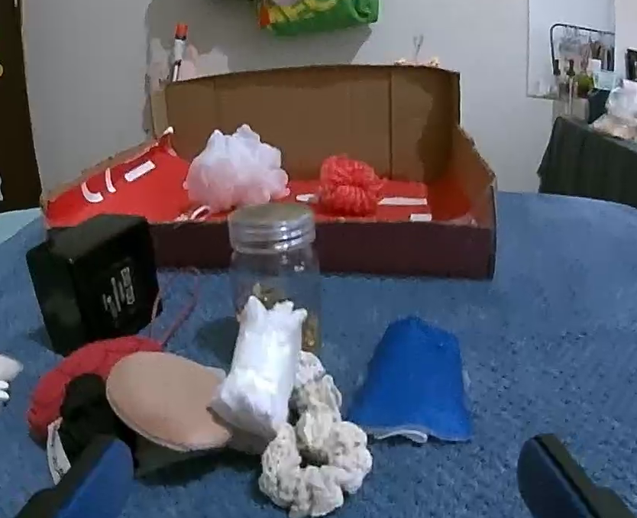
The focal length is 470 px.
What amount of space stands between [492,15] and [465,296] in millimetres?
1240

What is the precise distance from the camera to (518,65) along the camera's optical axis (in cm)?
123.4

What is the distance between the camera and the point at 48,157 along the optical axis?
62.49 inches

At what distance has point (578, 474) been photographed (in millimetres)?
79

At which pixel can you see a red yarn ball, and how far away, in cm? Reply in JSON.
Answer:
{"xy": [49, 397], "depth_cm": 17.4}

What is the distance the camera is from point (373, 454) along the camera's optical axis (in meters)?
0.173

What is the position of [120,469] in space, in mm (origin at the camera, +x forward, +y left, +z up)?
(96, 48, -49)

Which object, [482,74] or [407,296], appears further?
[482,74]

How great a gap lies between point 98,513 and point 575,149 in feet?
4.283

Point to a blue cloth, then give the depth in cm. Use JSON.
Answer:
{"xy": [415, 383], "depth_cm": 19.6}

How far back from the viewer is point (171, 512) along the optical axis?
147 mm

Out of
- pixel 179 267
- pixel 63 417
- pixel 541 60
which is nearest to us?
pixel 63 417

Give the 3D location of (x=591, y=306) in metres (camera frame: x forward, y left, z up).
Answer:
(0.272, -0.181, -0.028)

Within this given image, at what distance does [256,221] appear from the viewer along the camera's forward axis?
20.7cm

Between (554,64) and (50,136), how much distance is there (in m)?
1.773

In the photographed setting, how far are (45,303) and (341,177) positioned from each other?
275 millimetres

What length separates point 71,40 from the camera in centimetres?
139.0

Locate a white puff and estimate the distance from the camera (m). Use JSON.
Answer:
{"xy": [235, 173], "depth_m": 0.426}

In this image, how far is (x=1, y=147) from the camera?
137.5 cm

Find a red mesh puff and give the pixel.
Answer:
[350, 184]

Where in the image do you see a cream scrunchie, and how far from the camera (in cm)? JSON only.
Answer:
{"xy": [315, 459], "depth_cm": 15.7}

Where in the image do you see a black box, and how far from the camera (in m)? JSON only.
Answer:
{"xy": [94, 280], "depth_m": 0.232}
